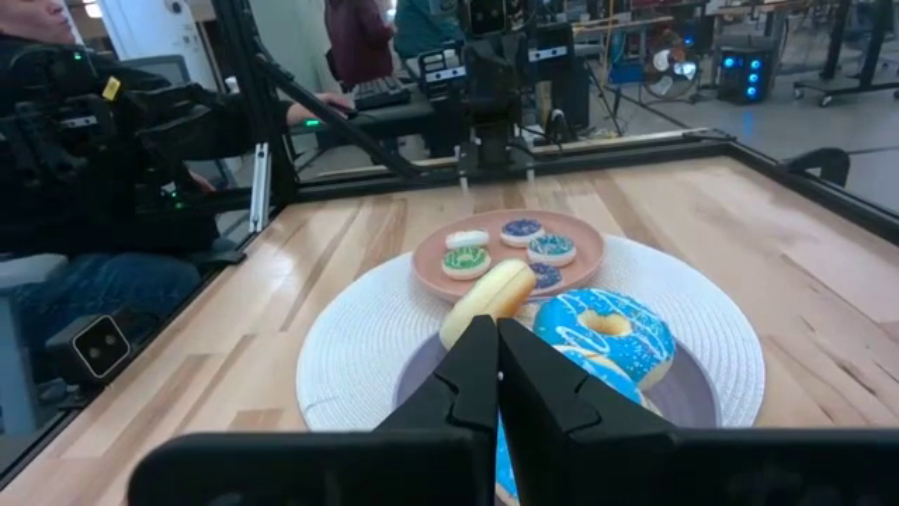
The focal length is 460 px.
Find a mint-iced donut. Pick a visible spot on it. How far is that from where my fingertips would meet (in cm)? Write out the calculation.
Where the fingertips would meet: at (494, 334), depth: about 10.9 cm
Mint-iced donut: at (467, 260), depth: about 46.5 cm
Forward = object depth - fingertip depth = 46.5 - 10.9 = 35.6 cm
Right of the fingertips: about 0.6 cm
Down from the fingertips: about -1.4 cm
Straight-line distance = sqrt(forward^2 + right^2 + down^2) = sqrt(35.6^2 + 0.6^2 + (-1.4)^2) = 35.6 cm
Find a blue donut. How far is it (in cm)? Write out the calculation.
Position in the image: (638, 346)
Edge pixels: (549, 300), (671, 360)
Apparent size = sqrt((671 - 549)^2 + (360 - 300)^2) = 136 px
True size: about 7.9 cm
Depth = focal length * true size / apparent size = 460 * 7.9 / 136 = 26.7 cm
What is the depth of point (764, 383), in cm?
29.8
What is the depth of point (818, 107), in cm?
329.1
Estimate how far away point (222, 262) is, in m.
0.58
